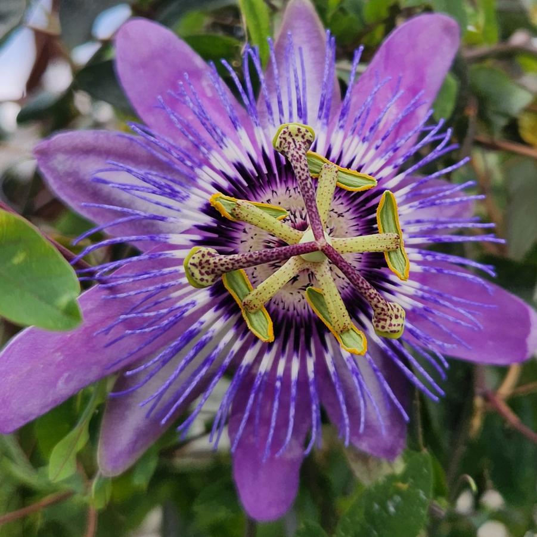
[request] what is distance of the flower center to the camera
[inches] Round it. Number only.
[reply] 6
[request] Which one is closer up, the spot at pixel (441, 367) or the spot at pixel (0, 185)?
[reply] spot at pixel (441, 367)
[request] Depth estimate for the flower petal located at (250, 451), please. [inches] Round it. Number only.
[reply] 6
